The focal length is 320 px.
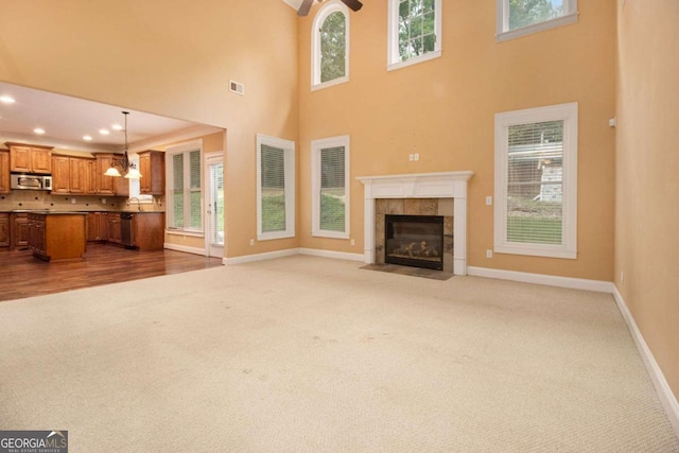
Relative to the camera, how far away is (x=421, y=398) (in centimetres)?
189

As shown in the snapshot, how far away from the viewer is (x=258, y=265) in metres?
6.08

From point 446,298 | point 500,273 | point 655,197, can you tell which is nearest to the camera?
point 655,197

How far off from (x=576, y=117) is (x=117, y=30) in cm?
647

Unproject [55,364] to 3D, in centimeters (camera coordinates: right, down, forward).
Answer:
(-201, 97, 228)

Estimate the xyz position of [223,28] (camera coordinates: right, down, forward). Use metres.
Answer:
(-2.11, -3.60, 5.86)

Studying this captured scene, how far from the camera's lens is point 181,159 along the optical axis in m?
8.12

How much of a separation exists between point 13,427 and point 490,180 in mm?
5583

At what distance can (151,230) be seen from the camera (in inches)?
319

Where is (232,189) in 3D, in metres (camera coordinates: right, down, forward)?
(-2.03, -0.71, 6.14)

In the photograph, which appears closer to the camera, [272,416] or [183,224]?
[272,416]

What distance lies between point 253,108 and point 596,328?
633cm

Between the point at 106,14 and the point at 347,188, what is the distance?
459cm

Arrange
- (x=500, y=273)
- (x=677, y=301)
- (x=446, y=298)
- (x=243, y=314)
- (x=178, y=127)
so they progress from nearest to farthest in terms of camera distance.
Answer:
1. (x=677, y=301)
2. (x=243, y=314)
3. (x=446, y=298)
4. (x=500, y=273)
5. (x=178, y=127)

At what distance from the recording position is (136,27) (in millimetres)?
4715

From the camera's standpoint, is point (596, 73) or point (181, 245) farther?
point (181, 245)

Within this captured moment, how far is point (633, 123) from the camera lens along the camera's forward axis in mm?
2910

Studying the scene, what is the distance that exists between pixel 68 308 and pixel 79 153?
838cm

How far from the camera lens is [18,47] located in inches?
146

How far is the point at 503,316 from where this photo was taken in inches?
131

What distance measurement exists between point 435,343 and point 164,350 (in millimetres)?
2152

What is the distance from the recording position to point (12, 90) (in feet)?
16.7
